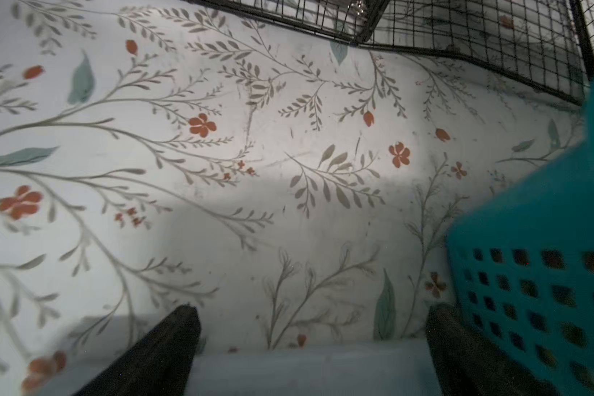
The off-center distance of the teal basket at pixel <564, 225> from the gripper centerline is 79 mm to the right.
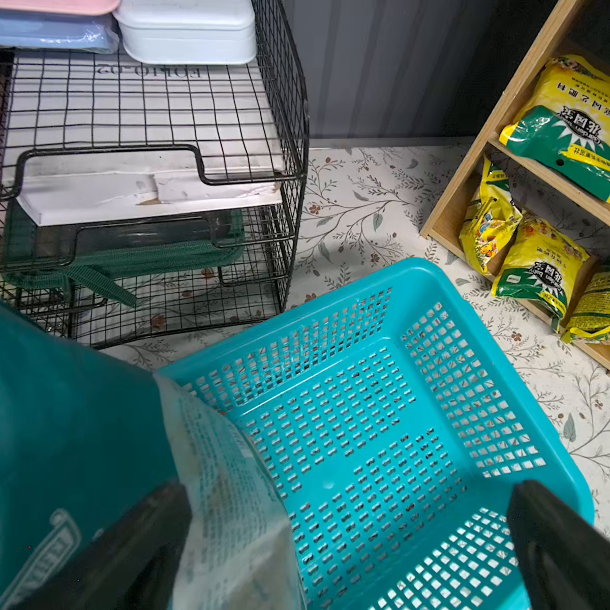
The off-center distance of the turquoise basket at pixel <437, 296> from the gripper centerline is 94 mm to the right.
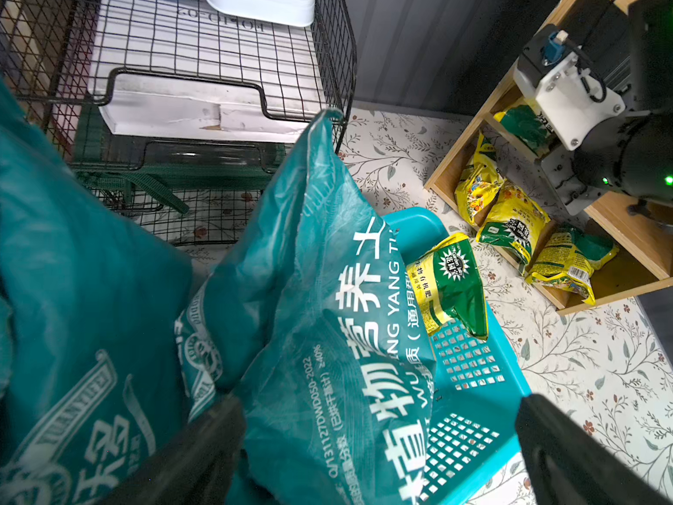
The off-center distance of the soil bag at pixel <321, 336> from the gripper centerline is 31 mm to the left.
